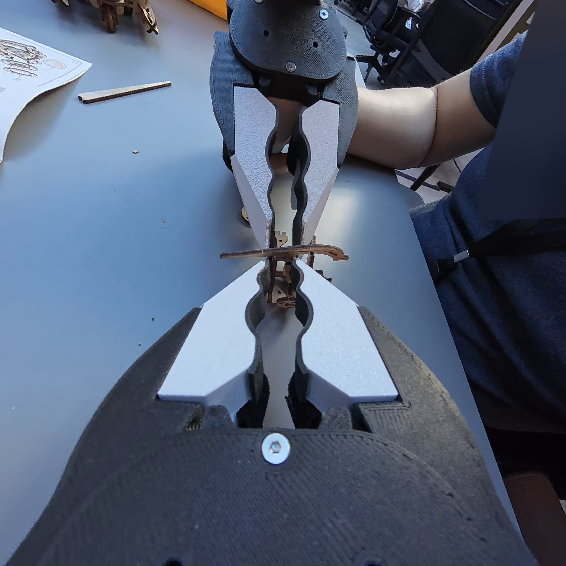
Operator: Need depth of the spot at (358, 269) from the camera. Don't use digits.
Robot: two hundred thirty-four millimetres
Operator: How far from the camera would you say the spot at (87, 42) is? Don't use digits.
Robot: two hundred forty millimetres
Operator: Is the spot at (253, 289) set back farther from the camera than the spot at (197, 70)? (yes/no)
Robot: no
